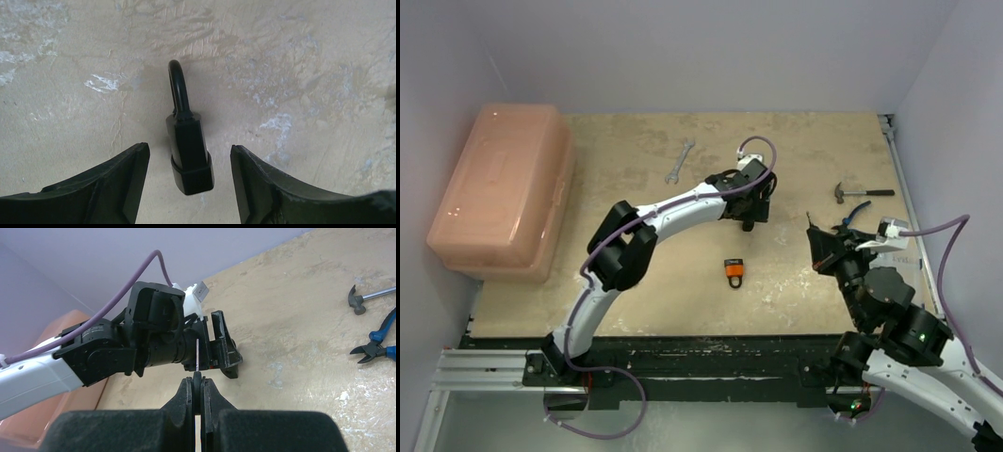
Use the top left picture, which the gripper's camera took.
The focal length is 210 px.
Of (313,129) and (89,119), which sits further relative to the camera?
(313,129)

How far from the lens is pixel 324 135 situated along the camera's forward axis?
20.9 cm

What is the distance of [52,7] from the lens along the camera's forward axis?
0.483 ft

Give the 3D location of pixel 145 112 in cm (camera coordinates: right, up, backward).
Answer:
(-4.4, 0.0, -17.3)

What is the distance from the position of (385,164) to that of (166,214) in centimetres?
25.1

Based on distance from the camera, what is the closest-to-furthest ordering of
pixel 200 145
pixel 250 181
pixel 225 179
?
1. pixel 250 181
2. pixel 200 145
3. pixel 225 179

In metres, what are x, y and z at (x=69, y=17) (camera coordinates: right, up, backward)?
(-0.094, 0.068, -0.150)

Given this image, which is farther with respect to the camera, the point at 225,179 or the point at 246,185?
the point at 225,179

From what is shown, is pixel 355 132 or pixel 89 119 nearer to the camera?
pixel 89 119

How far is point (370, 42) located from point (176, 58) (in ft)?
0.62

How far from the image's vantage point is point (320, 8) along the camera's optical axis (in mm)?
181

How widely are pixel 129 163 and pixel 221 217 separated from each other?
0.14 metres

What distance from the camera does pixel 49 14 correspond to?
5.82 inches

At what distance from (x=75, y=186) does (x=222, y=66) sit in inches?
5.46

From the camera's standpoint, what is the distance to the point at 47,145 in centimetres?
16.5

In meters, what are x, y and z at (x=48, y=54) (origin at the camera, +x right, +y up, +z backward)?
(-0.111, 0.043, -0.152)

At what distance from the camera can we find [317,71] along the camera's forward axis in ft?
0.63

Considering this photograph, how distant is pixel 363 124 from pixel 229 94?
155mm

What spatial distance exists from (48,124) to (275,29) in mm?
203

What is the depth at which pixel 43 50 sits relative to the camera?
0.15m

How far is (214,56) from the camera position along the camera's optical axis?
17.4 centimetres

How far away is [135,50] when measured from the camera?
0.16 meters

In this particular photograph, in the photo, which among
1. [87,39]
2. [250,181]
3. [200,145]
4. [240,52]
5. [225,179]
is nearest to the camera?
[250,181]
